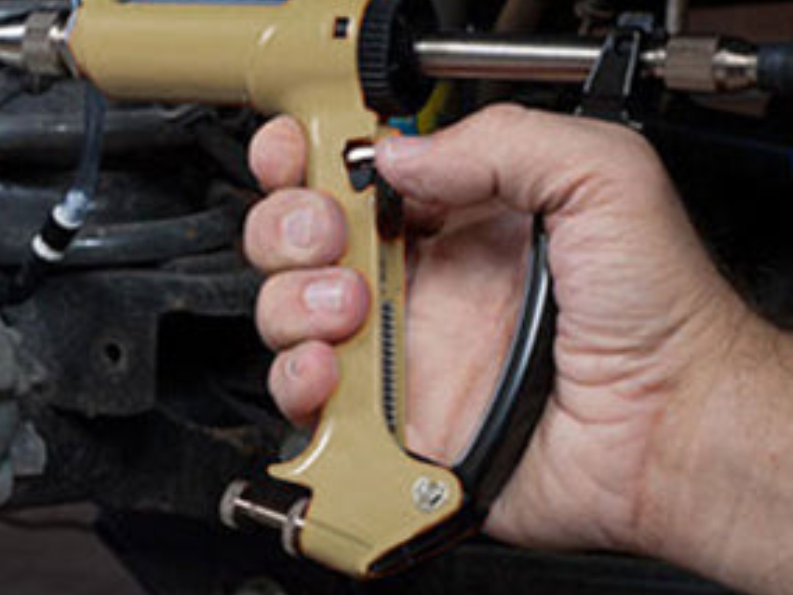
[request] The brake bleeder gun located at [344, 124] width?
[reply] 18.7 cm
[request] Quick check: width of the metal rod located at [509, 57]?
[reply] 1.0 cm
